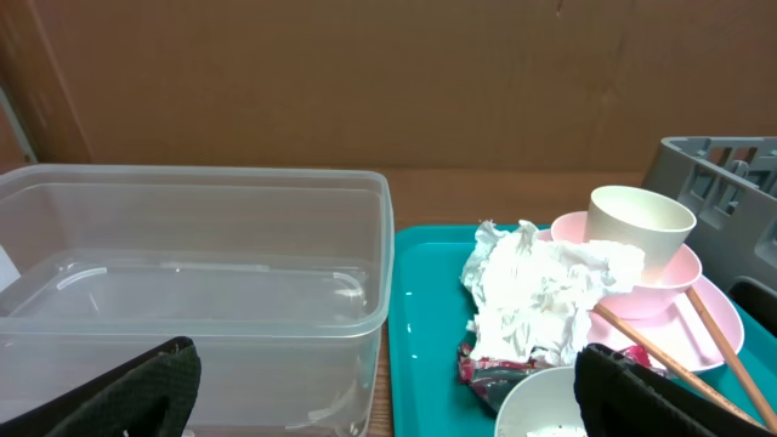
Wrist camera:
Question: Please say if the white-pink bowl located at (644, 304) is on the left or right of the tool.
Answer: Right

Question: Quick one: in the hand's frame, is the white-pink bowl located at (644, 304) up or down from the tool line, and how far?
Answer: 12 cm down

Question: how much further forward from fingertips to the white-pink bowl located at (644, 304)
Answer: 17 cm

